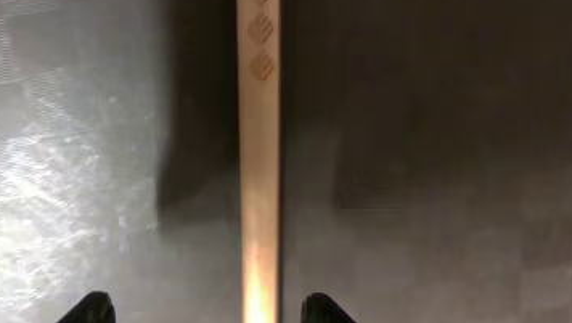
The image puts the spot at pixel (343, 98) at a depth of 0.109 m.
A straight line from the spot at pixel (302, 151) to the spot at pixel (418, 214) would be 0.031 m long.
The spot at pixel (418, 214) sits 0.122 m from the camera.
